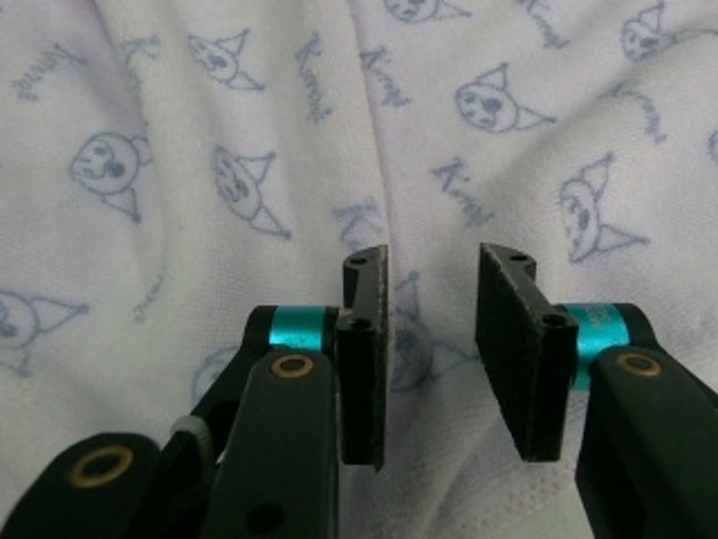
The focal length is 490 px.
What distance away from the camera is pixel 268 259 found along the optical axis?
0.134 m

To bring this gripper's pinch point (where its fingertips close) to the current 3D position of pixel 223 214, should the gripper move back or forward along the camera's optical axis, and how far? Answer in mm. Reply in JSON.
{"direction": "forward", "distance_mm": 27}

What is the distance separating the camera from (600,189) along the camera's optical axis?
0.115 m

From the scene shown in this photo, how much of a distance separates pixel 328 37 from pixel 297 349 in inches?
4.58

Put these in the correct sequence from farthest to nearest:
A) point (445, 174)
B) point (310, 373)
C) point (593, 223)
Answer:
1. point (445, 174)
2. point (593, 223)
3. point (310, 373)

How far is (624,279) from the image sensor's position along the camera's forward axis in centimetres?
10.9

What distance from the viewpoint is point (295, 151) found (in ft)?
0.483

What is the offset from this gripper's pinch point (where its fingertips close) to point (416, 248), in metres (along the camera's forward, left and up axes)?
(0.021, -0.001, 0.012)

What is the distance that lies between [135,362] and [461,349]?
3.17 inches

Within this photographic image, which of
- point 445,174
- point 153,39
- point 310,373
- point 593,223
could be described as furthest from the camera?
point 153,39

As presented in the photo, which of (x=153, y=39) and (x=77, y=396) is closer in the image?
(x=77, y=396)

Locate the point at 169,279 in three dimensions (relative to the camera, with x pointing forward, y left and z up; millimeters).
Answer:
(135, 51, -3)

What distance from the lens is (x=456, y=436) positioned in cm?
9.6

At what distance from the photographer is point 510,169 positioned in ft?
0.441

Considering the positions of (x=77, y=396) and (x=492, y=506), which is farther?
(x=77, y=396)

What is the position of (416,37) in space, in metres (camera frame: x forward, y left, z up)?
(0.165, -0.020, 0.079)

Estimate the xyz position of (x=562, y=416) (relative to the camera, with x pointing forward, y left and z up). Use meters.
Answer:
(0.075, -0.032, -0.023)

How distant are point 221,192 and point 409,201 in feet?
0.178

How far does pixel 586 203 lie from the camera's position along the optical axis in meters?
0.115

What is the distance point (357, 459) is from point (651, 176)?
0.319ft

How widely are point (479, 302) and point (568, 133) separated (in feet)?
0.197

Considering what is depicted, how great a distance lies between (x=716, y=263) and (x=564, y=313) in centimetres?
5.9

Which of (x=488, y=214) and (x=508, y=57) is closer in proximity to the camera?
(x=488, y=214)

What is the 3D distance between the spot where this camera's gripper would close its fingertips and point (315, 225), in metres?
0.040

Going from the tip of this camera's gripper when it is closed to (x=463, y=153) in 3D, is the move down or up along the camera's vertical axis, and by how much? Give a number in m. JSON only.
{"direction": "up", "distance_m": 0.040}

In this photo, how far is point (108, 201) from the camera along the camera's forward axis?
0.152 metres

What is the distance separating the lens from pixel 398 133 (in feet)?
0.492
